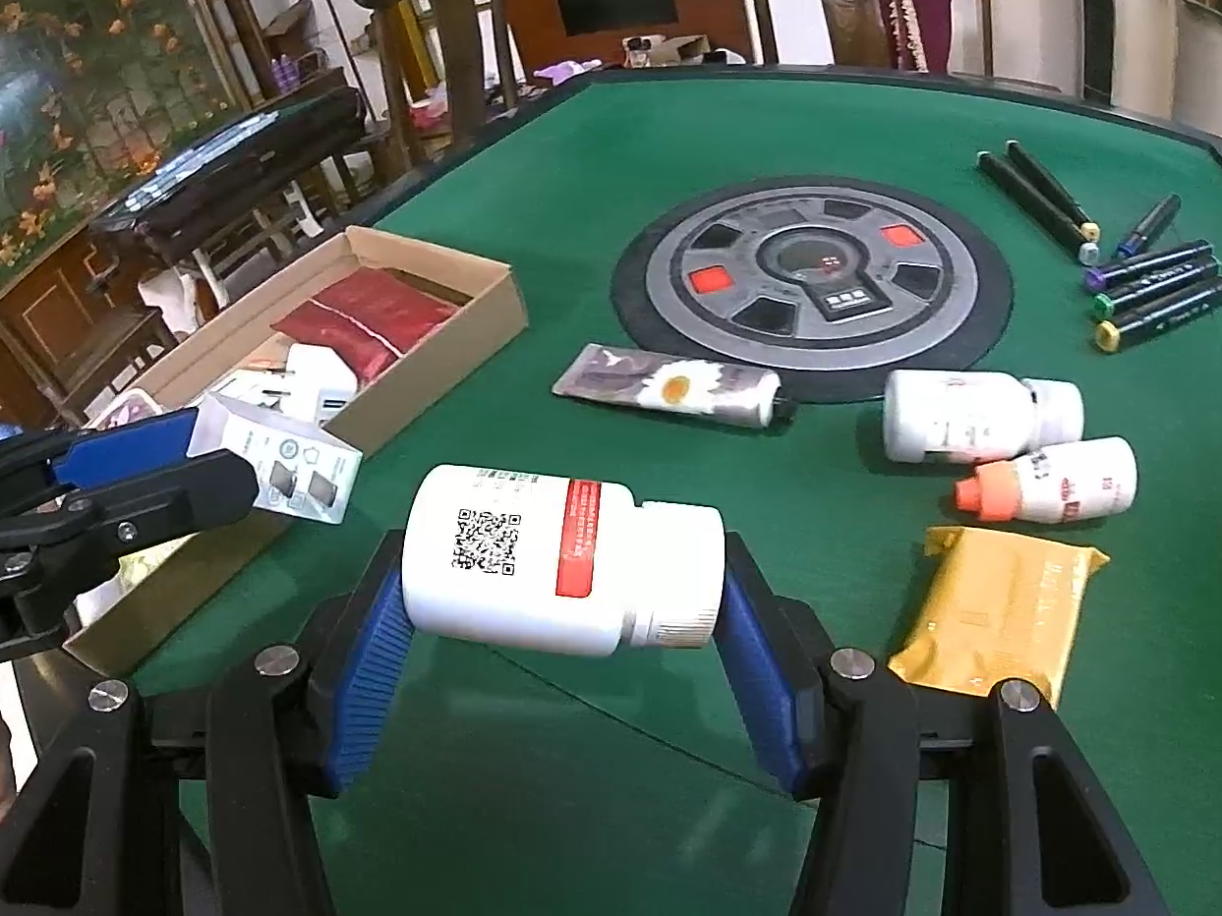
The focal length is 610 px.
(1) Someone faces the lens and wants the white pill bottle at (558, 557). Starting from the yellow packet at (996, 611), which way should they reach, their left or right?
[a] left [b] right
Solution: [b]
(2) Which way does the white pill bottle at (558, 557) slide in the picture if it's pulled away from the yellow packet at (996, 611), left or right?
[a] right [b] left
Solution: [b]
